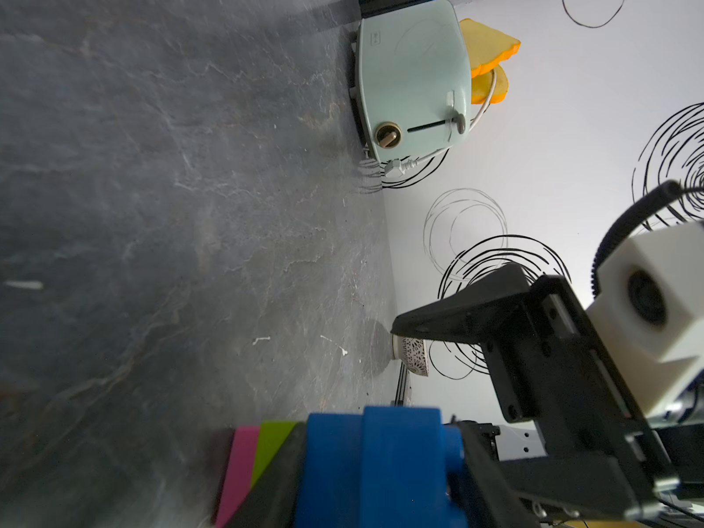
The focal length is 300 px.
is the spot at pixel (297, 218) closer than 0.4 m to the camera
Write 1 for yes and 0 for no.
1
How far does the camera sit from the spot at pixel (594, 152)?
About 57.8 cm
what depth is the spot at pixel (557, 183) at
About 60.5 cm
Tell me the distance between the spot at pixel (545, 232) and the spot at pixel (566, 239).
About 4.7 cm
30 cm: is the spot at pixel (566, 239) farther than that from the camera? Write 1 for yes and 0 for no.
1
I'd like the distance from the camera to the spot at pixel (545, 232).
About 62.6 cm
